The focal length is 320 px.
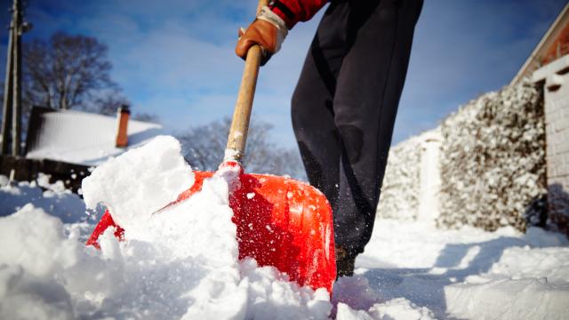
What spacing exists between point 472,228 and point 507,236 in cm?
106

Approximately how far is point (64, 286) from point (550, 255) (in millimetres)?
3017

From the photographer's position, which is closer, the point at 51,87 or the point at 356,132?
the point at 356,132

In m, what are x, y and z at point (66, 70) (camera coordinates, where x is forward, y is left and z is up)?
(21.64, 14.70, 6.02)

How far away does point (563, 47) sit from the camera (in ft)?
32.8

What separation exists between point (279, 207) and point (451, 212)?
5.31 meters

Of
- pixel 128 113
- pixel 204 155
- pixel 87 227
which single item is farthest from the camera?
pixel 204 155

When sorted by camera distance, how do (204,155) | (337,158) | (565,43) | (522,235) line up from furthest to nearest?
(204,155)
(565,43)
(522,235)
(337,158)

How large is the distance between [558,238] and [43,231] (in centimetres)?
470

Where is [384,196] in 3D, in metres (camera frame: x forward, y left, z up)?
(8.55, -2.66, -0.96)

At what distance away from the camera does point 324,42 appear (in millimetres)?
1844

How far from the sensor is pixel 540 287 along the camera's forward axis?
114 centimetres

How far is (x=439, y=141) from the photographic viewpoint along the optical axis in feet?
20.6

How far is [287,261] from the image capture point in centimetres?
107

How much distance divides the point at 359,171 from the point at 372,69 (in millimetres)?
471

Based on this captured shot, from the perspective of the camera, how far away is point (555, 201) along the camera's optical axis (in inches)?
149

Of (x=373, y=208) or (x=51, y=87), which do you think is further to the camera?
(x=51, y=87)

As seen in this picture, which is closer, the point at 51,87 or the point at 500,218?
the point at 500,218

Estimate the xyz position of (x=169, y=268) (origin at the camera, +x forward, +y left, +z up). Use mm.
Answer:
(789, 283, -265)

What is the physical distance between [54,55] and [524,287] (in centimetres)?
2667

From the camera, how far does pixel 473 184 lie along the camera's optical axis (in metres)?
5.00

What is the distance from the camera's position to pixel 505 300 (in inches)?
46.4

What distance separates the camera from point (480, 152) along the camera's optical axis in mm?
4898
